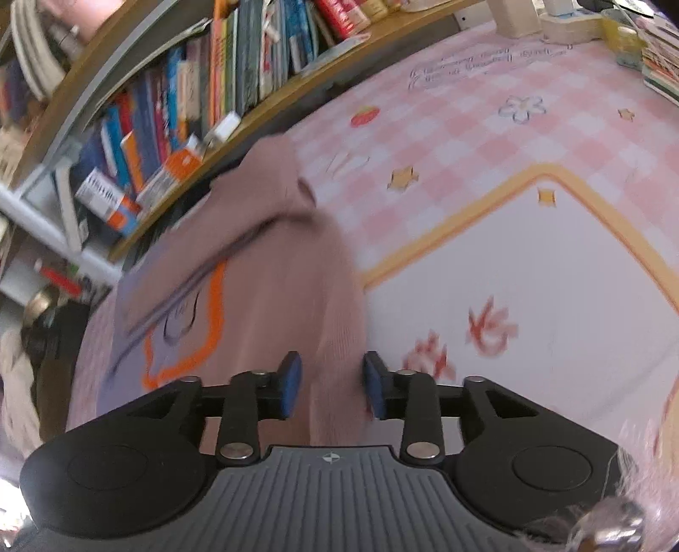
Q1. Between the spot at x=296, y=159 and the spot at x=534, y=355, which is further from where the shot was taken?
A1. The spot at x=296, y=159.

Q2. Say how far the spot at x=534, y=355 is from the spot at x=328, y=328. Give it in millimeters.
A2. Roughly 105 mm.

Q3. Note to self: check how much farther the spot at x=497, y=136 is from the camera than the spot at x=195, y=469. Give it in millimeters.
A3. Roughly 144 mm.

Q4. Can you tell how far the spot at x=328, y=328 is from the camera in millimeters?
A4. Roughly 167 mm.

